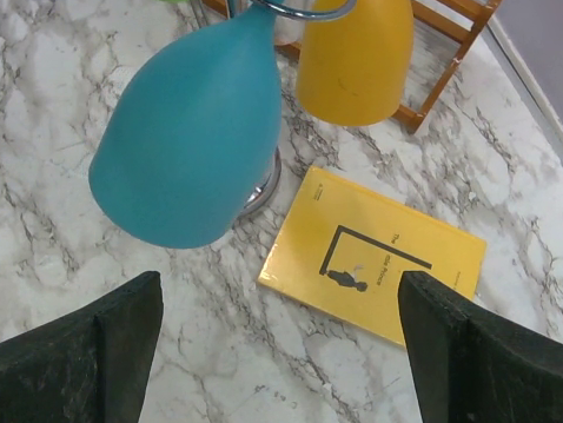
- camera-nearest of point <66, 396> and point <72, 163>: Point <66, 396>
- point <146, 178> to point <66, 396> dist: 135 mm
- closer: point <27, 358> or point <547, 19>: Point <27, 358>
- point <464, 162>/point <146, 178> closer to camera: Point <146, 178>
